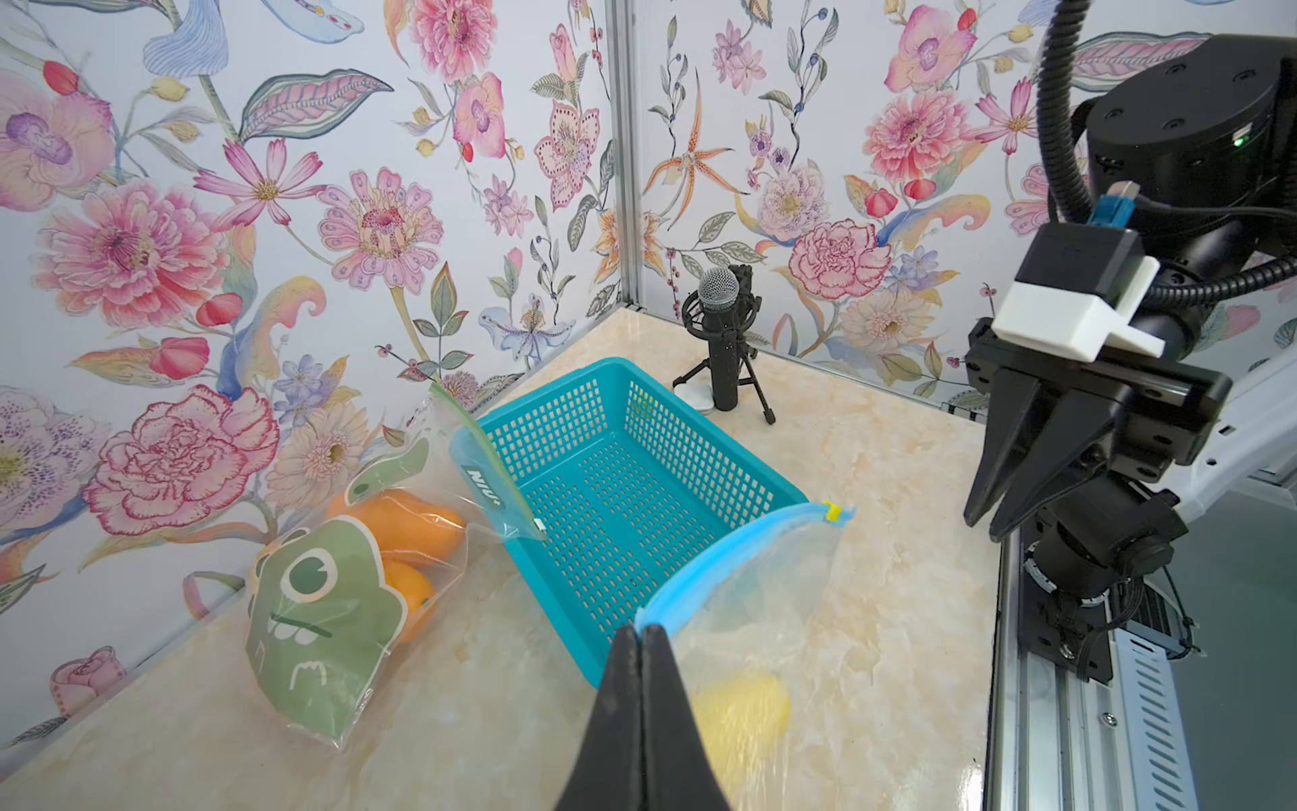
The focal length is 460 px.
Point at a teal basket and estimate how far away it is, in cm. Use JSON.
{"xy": [637, 482], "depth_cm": 60.6}
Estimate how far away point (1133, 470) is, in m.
0.228
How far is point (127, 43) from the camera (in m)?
0.356
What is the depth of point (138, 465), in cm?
42.7
